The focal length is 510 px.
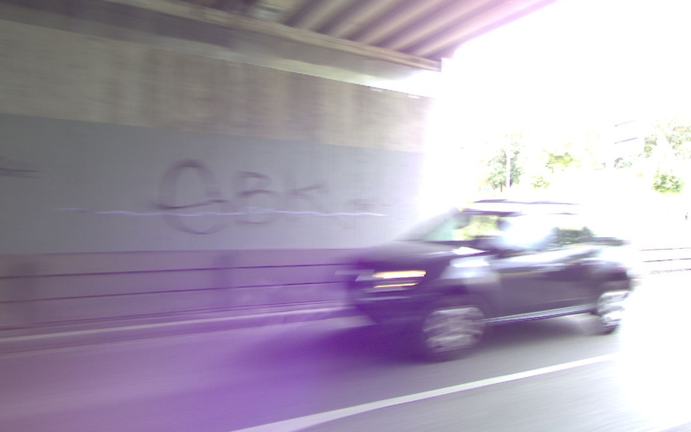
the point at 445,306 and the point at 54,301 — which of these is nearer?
the point at 445,306

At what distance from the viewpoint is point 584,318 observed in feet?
22.7

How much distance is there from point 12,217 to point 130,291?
2838 mm

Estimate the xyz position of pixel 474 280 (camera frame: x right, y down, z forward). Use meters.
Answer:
(1.35, 0.64, 5.21)

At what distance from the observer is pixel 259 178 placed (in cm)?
953

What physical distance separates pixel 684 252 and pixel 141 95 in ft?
40.9

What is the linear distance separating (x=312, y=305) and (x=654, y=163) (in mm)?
55028

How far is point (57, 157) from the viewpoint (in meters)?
8.08

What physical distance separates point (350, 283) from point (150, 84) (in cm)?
457

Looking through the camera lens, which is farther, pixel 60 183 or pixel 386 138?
pixel 386 138

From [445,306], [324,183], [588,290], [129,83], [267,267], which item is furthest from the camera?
[324,183]

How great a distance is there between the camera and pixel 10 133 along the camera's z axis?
25.8ft

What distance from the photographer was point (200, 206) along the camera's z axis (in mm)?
9047

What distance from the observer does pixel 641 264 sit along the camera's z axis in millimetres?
6569

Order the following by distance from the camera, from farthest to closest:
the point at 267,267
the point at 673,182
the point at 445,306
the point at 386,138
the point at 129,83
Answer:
the point at 673,182 → the point at 386,138 → the point at 129,83 → the point at 267,267 → the point at 445,306

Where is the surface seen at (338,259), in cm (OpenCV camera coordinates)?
(-9, 62, 759)

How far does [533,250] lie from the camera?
18.4 feet

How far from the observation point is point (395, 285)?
5.74m

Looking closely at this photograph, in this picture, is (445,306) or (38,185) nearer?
(445,306)

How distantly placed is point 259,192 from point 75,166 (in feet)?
9.48

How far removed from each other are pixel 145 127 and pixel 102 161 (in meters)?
0.82

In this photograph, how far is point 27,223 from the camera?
26.2 feet

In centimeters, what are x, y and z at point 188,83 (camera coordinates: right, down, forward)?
(-263, -216, 891)
